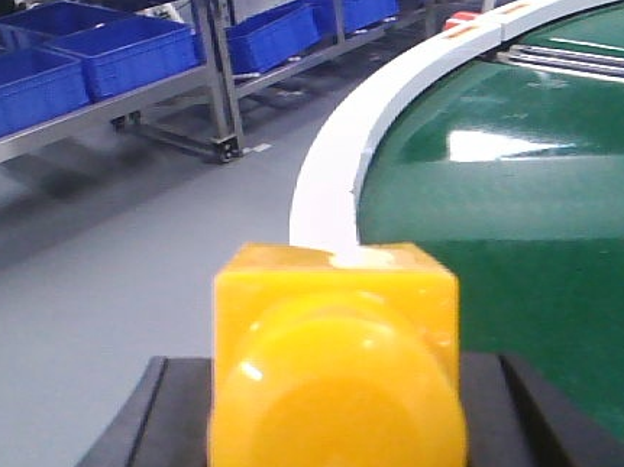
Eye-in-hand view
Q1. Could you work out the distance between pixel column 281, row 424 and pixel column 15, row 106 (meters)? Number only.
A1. 2.34

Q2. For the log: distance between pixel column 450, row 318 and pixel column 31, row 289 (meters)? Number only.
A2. 2.25

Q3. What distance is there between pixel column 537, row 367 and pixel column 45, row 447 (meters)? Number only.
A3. 1.39

